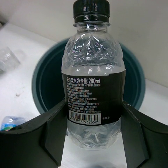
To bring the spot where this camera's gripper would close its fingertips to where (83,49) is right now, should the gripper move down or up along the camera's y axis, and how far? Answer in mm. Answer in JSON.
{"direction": "up", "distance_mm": 48}

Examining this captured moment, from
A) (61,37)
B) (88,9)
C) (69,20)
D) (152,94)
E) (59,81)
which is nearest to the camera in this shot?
(88,9)

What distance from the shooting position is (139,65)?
285 mm

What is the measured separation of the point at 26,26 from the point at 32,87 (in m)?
0.498

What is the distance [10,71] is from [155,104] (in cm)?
59.8

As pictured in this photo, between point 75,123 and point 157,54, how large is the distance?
1.252 feet

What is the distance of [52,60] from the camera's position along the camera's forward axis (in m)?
0.332

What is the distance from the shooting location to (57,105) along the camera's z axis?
0.419ft

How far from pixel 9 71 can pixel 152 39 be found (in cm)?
55.2

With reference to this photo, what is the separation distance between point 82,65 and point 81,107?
3.5 cm

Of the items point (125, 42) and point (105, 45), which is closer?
point (105, 45)

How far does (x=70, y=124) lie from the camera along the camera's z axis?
0.421 ft

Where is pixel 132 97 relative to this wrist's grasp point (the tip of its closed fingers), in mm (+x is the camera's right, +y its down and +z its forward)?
(91, 8, 131)

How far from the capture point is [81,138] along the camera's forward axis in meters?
0.125

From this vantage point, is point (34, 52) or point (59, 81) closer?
point (59, 81)

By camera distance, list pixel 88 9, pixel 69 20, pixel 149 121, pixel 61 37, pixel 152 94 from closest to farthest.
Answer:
pixel 149 121
pixel 88 9
pixel 69 20
pixel 152 94
pixel 61 37

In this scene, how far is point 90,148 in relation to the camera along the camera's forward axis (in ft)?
0.424

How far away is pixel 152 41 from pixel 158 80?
0.682 feet

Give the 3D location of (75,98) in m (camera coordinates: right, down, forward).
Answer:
(-0.007, 0.012, 0.116)

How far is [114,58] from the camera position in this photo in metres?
0.113

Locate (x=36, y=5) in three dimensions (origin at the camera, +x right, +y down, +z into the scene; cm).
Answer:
(-16.3, -27.3, 48.7)

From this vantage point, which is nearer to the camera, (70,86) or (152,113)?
(70,86)

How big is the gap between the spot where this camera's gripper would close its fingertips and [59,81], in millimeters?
242

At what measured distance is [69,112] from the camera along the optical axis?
0.413ft

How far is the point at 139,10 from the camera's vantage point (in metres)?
0.312

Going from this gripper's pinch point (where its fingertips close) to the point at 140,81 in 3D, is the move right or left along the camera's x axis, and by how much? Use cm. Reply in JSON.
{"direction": "right", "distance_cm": 10.5}

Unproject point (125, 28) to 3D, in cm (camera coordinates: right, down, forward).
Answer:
(11.6, -15.5, 37.9)
